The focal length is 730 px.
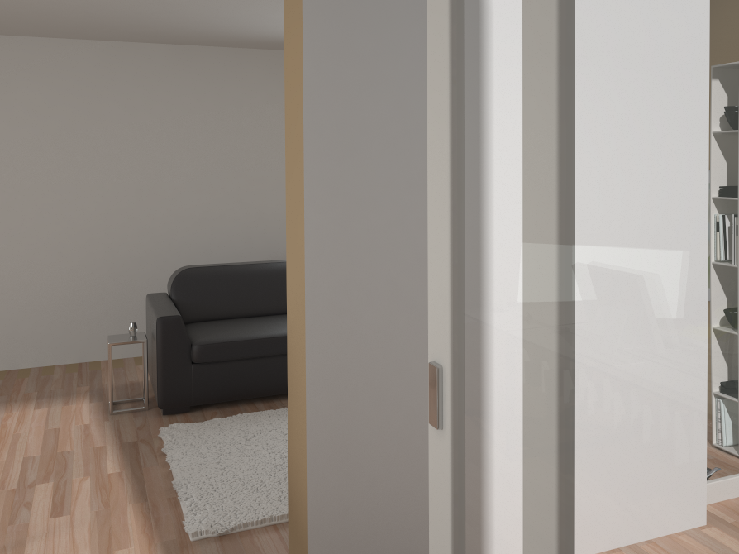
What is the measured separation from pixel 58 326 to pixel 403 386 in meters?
4.23

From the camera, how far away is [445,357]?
1.79 meters

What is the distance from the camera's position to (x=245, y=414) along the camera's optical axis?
476 centimetres

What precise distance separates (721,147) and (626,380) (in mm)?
422

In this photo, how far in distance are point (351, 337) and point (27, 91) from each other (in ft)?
14.3

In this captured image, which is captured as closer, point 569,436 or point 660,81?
point 660,81

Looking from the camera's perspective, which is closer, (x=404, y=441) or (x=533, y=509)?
(x=533, y=509)

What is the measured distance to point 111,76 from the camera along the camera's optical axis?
587cm

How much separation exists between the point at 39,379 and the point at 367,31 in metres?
4.36

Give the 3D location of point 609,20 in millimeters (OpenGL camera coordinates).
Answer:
(400, 425, -1158)

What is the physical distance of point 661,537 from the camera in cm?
117

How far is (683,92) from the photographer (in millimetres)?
1028

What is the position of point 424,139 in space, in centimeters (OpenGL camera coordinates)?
(20, 50, -262)

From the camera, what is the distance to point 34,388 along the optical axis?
549 centimetres

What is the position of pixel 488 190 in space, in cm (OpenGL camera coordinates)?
(26, 19, -157)

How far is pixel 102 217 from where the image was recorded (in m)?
6.02

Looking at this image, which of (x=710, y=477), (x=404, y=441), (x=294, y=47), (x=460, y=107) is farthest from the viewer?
(x=404, y=441)

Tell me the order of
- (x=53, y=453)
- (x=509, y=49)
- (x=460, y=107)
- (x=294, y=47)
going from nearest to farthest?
(x=509, y=49), (x=460, y=107), (x=294, y=47), (x=53, y=453)

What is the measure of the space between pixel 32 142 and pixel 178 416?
258 centimetres

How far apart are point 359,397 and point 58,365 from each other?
4203mm

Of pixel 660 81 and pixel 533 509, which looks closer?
pixel 660 81

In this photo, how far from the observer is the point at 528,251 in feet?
4.75

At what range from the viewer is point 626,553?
125 cm
